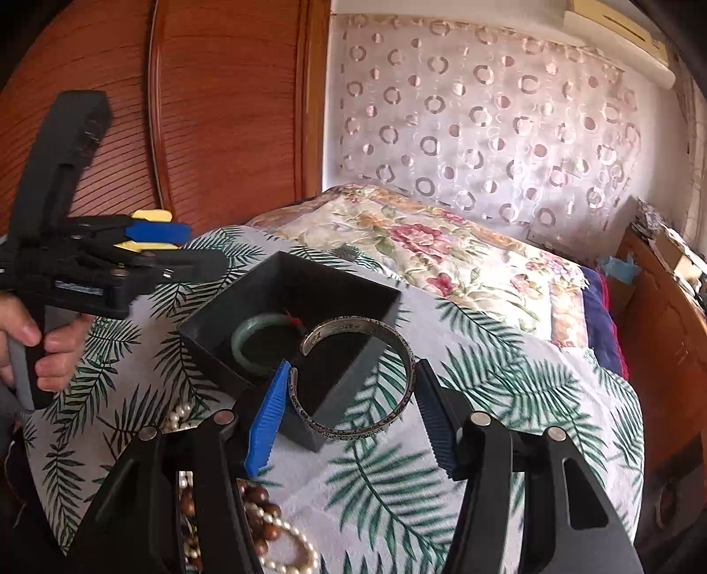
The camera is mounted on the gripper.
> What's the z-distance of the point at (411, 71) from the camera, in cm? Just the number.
138.1
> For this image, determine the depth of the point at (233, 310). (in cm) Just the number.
22.1
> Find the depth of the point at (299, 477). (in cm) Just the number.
14.9
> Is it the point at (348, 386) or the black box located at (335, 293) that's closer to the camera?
point at (348, 386)
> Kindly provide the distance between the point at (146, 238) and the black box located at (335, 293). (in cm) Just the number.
17.0
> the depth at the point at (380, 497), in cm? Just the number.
14.0
